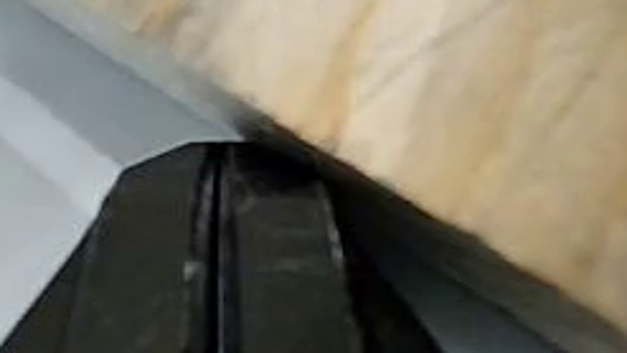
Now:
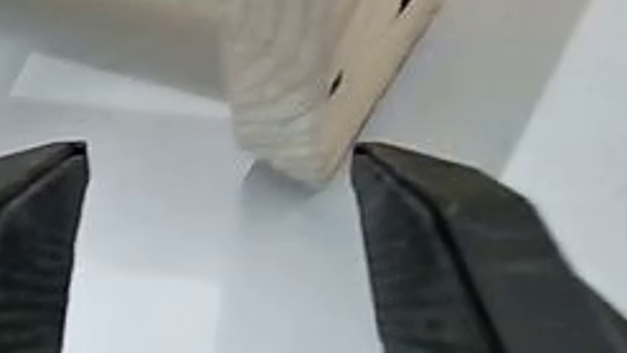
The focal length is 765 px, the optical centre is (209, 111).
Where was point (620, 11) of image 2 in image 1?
out of view
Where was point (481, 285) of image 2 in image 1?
on the gripper
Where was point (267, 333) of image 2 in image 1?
out of view
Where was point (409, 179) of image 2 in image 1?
on the gripper
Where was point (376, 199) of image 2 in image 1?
on the gripper
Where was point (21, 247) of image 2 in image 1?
on the gripper
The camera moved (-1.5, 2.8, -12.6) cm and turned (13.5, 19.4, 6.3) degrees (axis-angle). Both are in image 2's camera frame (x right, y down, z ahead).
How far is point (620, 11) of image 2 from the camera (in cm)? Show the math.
In image 1: out of view, so can't triangulate
Estimated depth ≈ 19.6 cm
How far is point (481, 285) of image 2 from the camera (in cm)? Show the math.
In image 1: it moves with the camera, so can't triangulate
Estimated depth ≈ 6.4 cm
